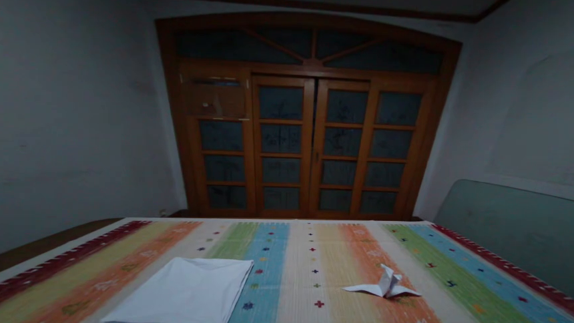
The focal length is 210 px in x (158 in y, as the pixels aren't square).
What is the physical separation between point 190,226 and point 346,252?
61.6cm

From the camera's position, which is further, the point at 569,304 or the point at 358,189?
the point at 358,189

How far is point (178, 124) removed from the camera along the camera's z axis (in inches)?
89.87

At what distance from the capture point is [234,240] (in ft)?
2.246

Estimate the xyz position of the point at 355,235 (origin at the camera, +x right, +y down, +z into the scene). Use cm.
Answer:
(25.6, 36.9, 70.1)

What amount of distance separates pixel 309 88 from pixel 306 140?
0.590 metres

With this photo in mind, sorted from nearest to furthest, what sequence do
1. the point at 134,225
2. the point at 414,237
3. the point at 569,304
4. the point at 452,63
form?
the point at 569,304 < the point at 414,237 < the point at 134,225 < the point at 452,63

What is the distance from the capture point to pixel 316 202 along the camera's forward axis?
2.363 meters

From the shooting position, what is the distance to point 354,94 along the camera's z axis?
209.5 centimetres

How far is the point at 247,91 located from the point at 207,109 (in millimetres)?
431

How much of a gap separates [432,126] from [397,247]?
2075 millimetres

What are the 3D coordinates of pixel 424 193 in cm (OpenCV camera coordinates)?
(159.5, 47.8, 217.5)

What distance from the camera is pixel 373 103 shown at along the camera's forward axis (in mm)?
2083

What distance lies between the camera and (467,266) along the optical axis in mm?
489

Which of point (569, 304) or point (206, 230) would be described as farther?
point (206, 230)

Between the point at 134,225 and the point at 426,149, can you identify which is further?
the point at 426,149

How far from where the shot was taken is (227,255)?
0.588m

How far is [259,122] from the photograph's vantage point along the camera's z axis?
2.234m

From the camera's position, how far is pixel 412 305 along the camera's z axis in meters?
0.346

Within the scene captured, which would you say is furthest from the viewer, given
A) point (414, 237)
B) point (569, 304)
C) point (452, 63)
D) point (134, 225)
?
point (452, 63)

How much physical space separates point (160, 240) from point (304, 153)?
1730 mm

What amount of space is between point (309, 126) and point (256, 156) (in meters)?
0.707

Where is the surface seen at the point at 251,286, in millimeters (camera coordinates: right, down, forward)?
(-86, 386, 434)
